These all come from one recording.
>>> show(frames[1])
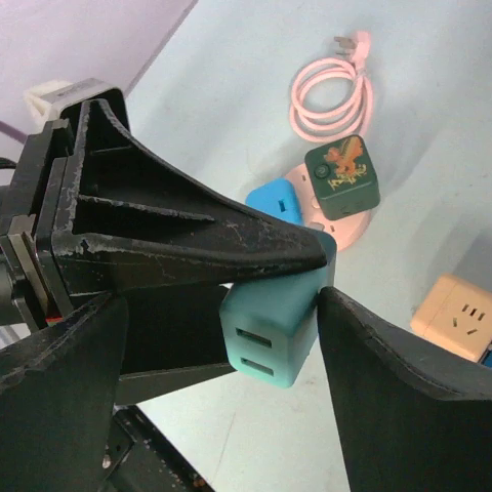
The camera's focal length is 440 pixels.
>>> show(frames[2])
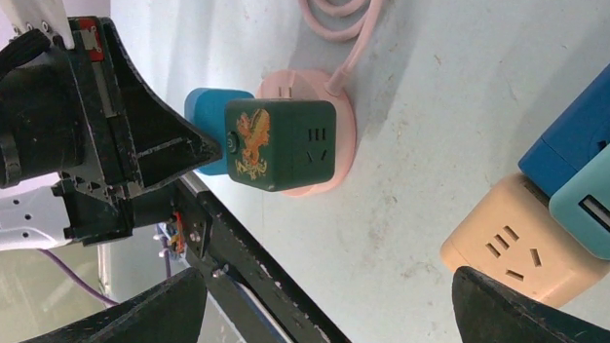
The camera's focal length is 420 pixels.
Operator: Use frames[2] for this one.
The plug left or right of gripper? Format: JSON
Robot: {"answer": "right"}
